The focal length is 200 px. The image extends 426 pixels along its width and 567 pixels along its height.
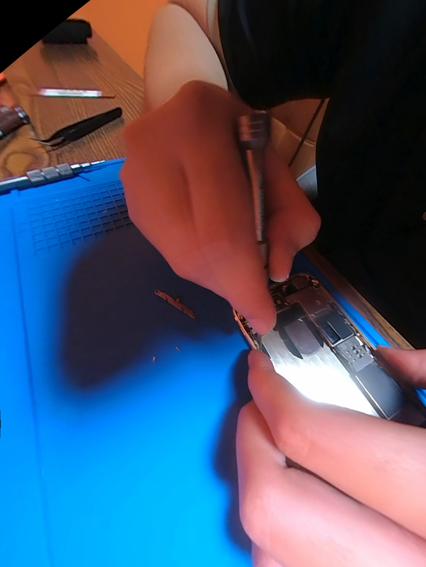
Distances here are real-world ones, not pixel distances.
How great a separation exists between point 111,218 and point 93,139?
0.472 ft

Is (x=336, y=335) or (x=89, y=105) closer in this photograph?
(x=336, y=335)

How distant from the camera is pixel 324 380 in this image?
0.130 meters

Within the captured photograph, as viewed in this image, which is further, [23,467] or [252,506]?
[23,467]

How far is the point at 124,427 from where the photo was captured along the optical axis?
0.097 metres

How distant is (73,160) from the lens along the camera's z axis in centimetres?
20.8

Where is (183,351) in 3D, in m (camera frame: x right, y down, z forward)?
(-0.017, 0.040, 0.116)

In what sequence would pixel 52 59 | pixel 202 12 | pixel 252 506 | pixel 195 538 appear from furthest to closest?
pixel 52 59, pixel 202 12, pixel 195 538, pixel 252 506

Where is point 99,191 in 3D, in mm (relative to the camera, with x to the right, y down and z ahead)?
(-102, -83, 179)

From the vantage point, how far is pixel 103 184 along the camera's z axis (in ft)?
0.600

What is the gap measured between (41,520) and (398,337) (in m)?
0.207

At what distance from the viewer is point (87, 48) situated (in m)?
0.407

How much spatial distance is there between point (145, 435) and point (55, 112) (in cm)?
36.7

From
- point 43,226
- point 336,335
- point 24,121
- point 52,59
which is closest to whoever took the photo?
point 336,335

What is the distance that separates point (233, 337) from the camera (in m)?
0.121

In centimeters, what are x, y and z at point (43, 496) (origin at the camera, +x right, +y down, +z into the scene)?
(-7.0, 8.9, 8.2)

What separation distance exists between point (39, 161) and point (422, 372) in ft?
1.108

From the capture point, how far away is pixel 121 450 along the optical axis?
93mm

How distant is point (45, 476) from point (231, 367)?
9.4 centimetres

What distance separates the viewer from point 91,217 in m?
0.162

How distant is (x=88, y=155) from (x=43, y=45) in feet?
1.510

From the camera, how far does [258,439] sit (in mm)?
73

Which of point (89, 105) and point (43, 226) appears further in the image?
point (89, 105)
